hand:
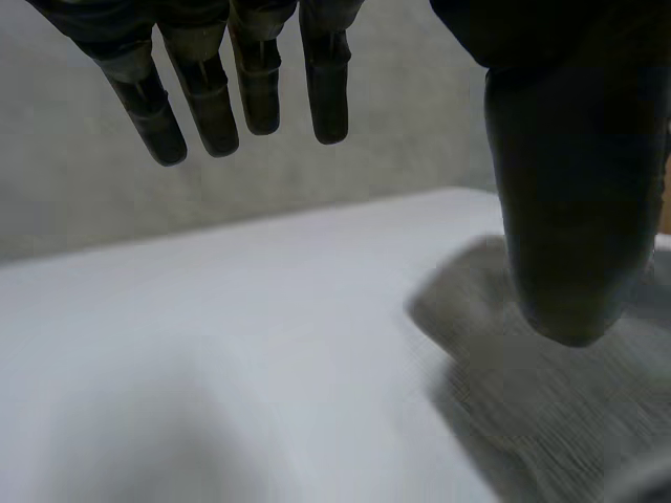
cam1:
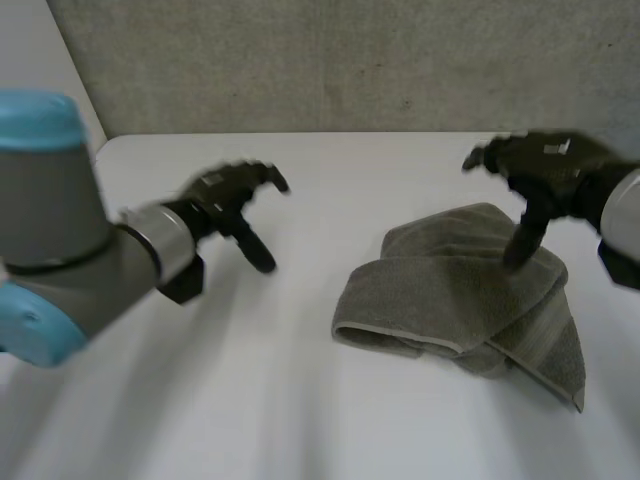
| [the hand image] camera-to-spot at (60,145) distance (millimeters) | 540 |
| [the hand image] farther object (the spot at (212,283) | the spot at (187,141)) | spot at (187,141) |
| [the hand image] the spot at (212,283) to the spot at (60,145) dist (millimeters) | 289 |
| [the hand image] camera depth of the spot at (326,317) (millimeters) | 398 |
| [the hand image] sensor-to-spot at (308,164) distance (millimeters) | 750 |
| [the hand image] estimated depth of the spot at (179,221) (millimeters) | 654 |
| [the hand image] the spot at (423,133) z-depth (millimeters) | 874 |
